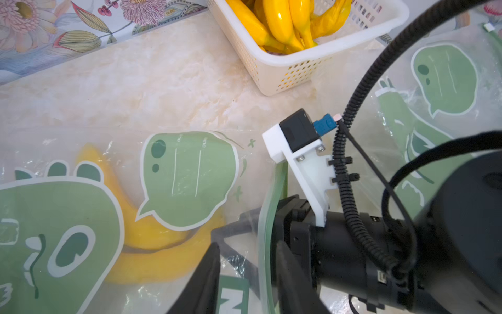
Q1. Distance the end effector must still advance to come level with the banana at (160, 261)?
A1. Estimated 6.8cm.

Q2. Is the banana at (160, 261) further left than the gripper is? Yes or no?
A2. yes

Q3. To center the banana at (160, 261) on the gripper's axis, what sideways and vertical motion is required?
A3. Go 10.3cm left and 11.1cm down.

